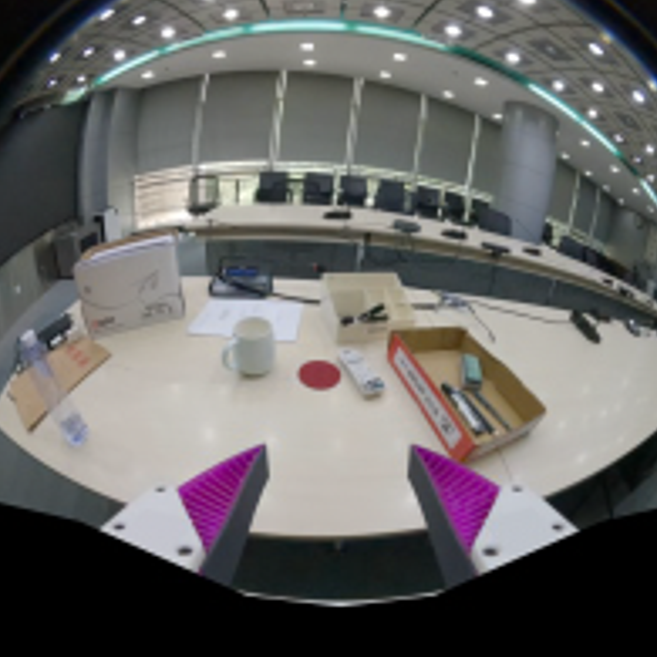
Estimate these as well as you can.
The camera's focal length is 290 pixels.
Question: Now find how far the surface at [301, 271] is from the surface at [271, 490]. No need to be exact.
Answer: 7 ft.

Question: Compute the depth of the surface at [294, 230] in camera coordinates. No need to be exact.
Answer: 6 ft.

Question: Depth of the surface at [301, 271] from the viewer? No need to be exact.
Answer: 7 ft.

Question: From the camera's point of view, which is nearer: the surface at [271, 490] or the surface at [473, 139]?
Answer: The surface at [271, 490].

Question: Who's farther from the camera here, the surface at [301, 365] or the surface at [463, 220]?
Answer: The surface at [463, 220].

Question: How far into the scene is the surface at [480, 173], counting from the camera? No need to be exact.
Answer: 17 ft.

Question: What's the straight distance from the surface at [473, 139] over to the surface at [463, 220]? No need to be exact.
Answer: 6 ft.

